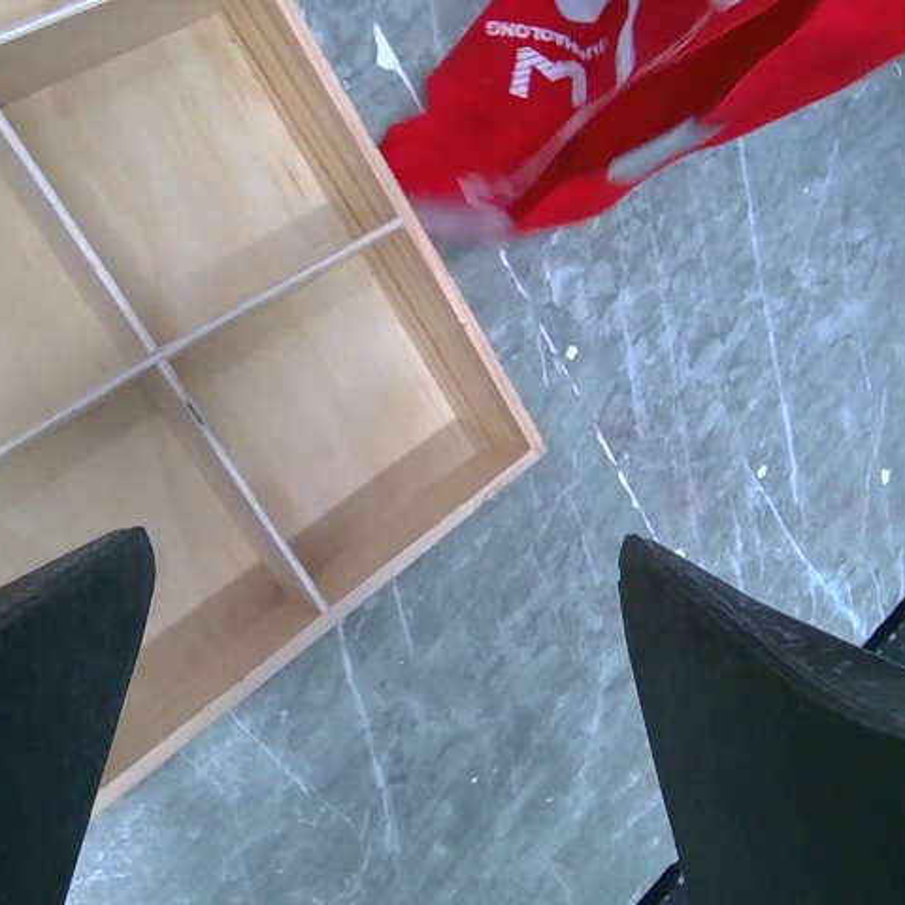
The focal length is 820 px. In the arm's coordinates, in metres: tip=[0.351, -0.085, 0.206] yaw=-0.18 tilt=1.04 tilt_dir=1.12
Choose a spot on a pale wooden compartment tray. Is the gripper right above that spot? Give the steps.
Pale wooden compartment tray: pixel (44, 306)
Spot straight below the gripper: (202, 540)
Gap right in the picture ≈ -0.062 m
Gap up in the picture ≈ 0.086 m
Picture right, in the arm's axes = (cos(yaw), sin(yaw)) = (cos(-0.18), sin(-0.18)) = (0.984, -0.179)
Picture up, in the arm's axes = (-sin(yaw), cos(yaw)) = (0.179, 0.984)
Move = gap right × picture right + gap up × picture up = -0.062 × (0.984, -0.179) + 0.086 × (0.179, 0.984) = (-0.046, 0.096) m
Goal = tip + move = (0.351, -0.085) + (-0.046, 0.096) = (0.305, 0.011) m
Length of the move = √((-0.046)² + 0.096²) = 0.106 m
Lined up (within 0.02 m)? 0.106 ≥ 0.02, so no
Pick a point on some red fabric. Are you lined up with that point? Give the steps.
Red fabric: pixel (504, 93)
Spot straight below the gripper: (202, 540)
Gap right in the picture ≈ 0.108 m
Gap up in the picture ≈ 0.187 m
Picture right, in the arm's axes = (cos(yaw), sin(yaw)) = (cos(-0.18), sin(-0.18)) = (0.984, -0.179)
Picture up, in the arm's axes = (-sin(yaw), cos(yaw)) = (0.179, 0.984)
Move = gap right × picture right + gap up × picture up = 0.108 × (0.984, -0.179) + 0.187 × (0.179, 0.984) = (0.140, 0.165) m
Goal = tip + move = (0.351, -0.085) + (0.140, 0.165) = (0.491, 0.080) m
Length of the move = √(0.140² + 0.165²) = 0.216 m
Lined up (within 0.02 m)? 0.216 ≥ 0.02, so no
